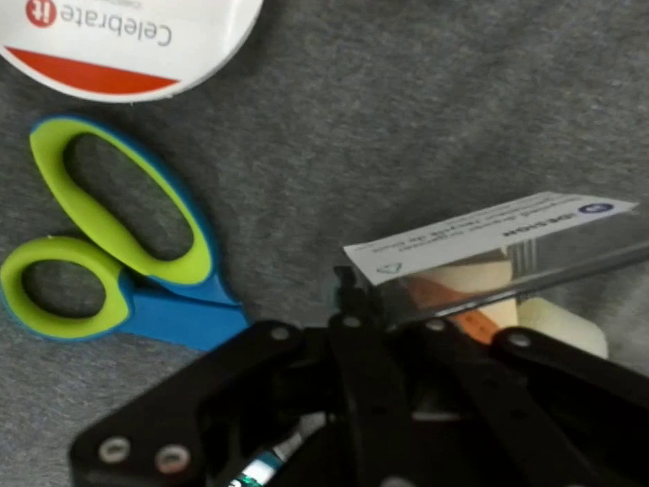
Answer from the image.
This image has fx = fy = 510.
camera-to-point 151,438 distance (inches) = 3.3
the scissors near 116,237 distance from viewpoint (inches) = 7.3
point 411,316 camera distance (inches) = 5.2
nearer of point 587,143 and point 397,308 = point 397,308
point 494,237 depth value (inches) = 6.8
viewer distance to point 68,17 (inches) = 5.9
